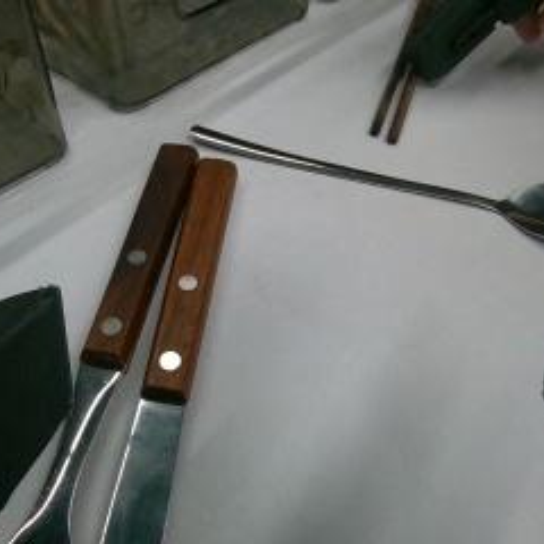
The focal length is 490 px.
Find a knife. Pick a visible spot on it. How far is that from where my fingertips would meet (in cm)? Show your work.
Where the fingertips would meet: at (304, 304), depth ≈ 11.4 cm
Knife: at (143, 481), depth ≈ 12.3 cm
Ahead = object depth − fingertip depth = 12.3 − 11.4 = 0.9 cm
Right of the fingertips ≈ -3.9 cm
Down from the fingertips ≈ 4.5 cm
Distance = √(ahead² + right² + down²) = √(0.9² + (-3.9)² + 4.5²) = 6.0 cm
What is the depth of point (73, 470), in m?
0.122
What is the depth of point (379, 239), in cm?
18.9
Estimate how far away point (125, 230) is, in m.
0.181
